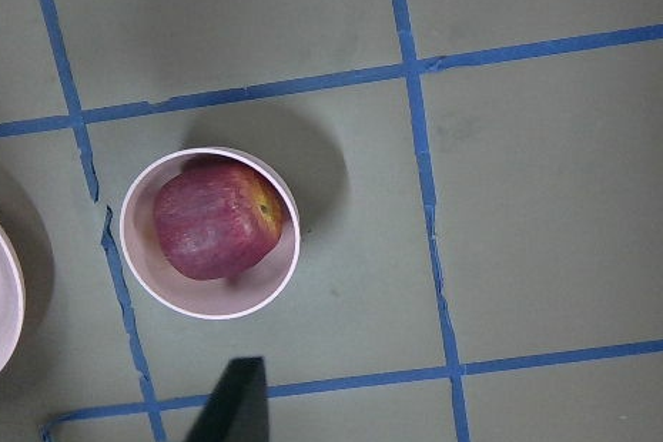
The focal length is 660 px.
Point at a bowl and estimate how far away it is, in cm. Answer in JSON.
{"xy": [227, 298], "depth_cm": 47.2}
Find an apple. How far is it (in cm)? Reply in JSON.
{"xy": [217, 213], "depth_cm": 42.6}
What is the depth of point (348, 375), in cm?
52.2
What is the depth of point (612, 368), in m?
0.51
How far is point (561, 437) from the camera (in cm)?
52.8
